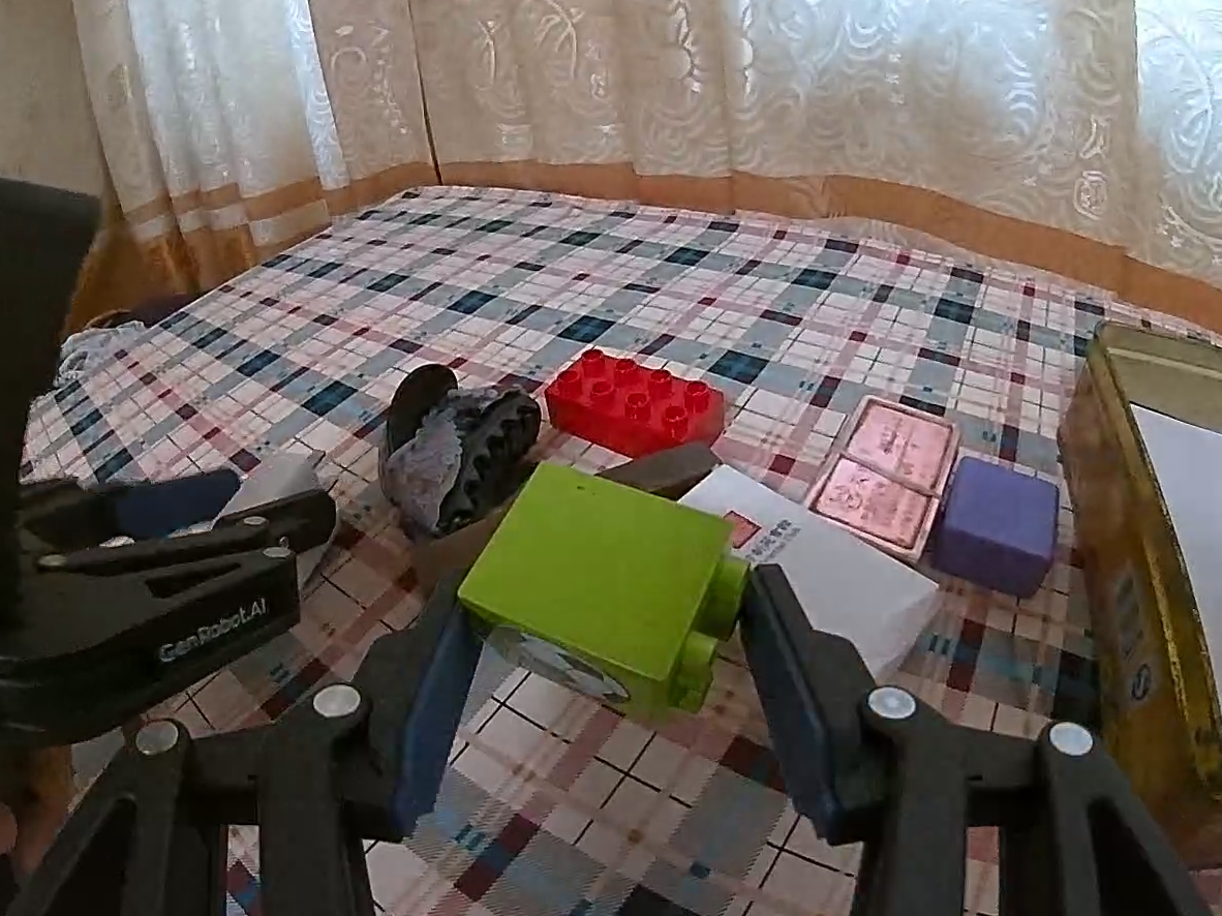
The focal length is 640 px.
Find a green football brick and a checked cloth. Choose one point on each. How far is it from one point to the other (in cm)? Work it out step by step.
Green football brick: at (604, 586), depth ≈ 10.0 cm
Checked cloth: at (599, 880), depth ≈ 11.8 cm
Offset across the image ≈ 7.9 cm
Depth offset = 11.8 − 10.0 = 1.8 cm
Distance = √(offset across the image² + depth offset²) = √(7.9² + 1.8²) = 8.1 cm
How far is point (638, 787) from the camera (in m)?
0.138
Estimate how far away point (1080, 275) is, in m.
0.321
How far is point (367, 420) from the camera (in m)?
0.279
